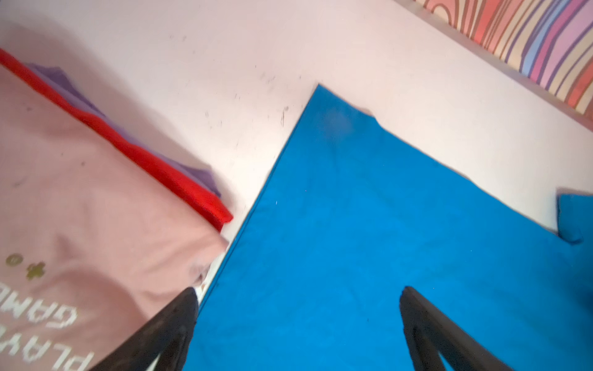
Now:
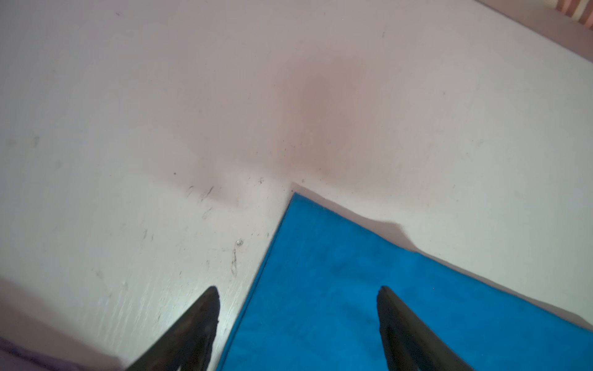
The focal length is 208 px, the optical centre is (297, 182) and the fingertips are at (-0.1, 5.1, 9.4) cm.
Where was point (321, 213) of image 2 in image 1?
[331, 98]
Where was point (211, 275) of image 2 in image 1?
[269, 124]
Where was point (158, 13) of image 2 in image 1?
out of view
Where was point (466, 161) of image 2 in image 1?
[406, 81]
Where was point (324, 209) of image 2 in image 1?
[332, 96]
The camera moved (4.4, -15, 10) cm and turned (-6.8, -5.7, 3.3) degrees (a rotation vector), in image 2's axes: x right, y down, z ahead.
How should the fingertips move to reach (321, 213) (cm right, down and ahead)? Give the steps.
Match in image 1: (331, 98)
Lens distortion: small, but non-square pixels can throw off triangulation
Estimated depth: about 13.9 cm
Right of the camera = (x - centre x) * depth / focal length = (321 - 297) * 13.9 / 208 = 1.6 cm
Down from the camera = (y - centre y) * depth / focal length = (213 - 182) * 13.9 / 208 = 2.1 cm
Offset = (right, down, depth) - fingertips = (1.6, 2.1, 13.9) - (-0.1, 5.1, 9.4) = (1.7, -3.0, 4.5) cm
Between the fingers? no
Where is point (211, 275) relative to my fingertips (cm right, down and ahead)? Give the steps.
Match in image 1: (269, 124)
Lens distortion: small
With the camera's turn undone = (269, 124) rotated by (6.8, 5.7, -3.3) degrees = (285, 98)
Parallax in y = 98 - 275 = -177 px
Pixels from centre = 98 - 182 = -84 px
Depth = (focal length * move down - pixels from centre * move ahead) / parallax = (208 * (-15) - (-84) * 10) / (-177) = (-3120 - (-840)) / (-177) = -2280 / (-177) = 12.9 cm
Right of the camera: about -5.4 cm
Down from the camera: about 5.4 cm
Offset = (right, down, depth) - fingertips = (-5.4, 5.4, 12.9) - (-0.1, 5.1, 9.4) = (-5.3, 0.3, 3.5) cm
Between the fingers? no
